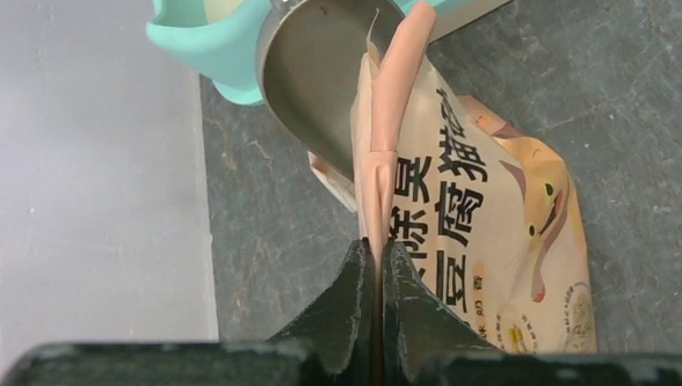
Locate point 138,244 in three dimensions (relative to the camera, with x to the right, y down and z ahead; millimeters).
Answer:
(-241, 61, 625)

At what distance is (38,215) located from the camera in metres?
0.56

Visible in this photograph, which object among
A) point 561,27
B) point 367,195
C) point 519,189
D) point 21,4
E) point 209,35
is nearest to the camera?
point 367,195

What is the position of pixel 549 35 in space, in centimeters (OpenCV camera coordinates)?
(16.2, -12.3, 37.5)

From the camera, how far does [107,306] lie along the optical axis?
586 mm

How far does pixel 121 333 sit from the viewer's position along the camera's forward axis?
0.59 metres

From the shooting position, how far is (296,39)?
230 millimetres

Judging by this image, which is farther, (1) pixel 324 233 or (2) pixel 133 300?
(2) pixel 133 300

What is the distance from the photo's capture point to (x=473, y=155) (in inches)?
7.67

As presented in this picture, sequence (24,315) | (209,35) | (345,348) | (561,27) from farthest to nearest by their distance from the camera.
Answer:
(24,315) → (209,35) → (561,27) → (345,348)

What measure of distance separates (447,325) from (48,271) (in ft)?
1.88

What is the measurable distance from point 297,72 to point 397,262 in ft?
0.47

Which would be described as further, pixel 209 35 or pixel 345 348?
pixel 209 35

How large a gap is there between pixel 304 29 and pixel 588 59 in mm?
237

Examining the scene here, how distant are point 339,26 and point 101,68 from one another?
0.50m

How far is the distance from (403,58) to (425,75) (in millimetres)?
26

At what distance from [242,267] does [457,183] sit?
1.575 feet

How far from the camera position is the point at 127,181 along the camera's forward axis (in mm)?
629

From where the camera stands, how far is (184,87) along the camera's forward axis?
2.329 ft

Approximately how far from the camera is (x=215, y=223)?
0.67m

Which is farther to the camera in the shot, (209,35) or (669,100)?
(209,35)

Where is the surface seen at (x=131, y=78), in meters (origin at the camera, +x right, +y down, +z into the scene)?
(-0.264, -0.146, 0.660)

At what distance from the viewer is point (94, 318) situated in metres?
0.57
